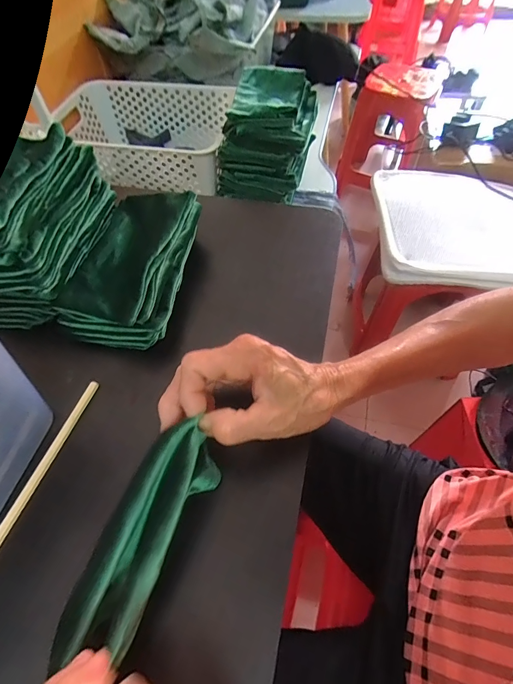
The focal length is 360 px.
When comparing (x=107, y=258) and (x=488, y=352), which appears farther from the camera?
(x=107, y=258)

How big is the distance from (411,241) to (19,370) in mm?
929

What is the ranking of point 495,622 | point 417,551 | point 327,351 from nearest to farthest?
point 495,622
point 417,551
point 327,351

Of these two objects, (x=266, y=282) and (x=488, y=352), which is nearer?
(x=488, y=352)

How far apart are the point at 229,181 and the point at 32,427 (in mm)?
429

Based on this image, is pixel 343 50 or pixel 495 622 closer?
pixel 495 622

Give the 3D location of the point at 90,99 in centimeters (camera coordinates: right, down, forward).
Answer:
(-31.5, -46.0, 68.4)

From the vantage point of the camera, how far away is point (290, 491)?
0.971ft

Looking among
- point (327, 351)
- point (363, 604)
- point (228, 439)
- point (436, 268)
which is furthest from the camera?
point (327, 351)

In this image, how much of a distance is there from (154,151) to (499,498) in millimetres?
623

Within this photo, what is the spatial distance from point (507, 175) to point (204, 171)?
91.0 centimetres

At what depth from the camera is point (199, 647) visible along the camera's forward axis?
0.27 m

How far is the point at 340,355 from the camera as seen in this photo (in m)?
1.24

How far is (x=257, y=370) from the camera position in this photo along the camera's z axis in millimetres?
241

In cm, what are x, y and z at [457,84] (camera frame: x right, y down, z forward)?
(78.5, -100.9, 141.1)

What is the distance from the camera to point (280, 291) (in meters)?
0.41

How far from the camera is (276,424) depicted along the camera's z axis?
0.24m

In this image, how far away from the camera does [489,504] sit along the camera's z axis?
1.198 ft

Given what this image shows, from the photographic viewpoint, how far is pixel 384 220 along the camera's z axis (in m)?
0.89

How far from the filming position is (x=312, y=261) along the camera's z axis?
41.5 centimetres

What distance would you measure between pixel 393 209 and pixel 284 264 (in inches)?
24.78

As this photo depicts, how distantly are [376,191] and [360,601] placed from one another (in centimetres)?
98.7

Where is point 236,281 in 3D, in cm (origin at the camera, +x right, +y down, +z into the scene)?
(-2.3, -6.9, 41.1)
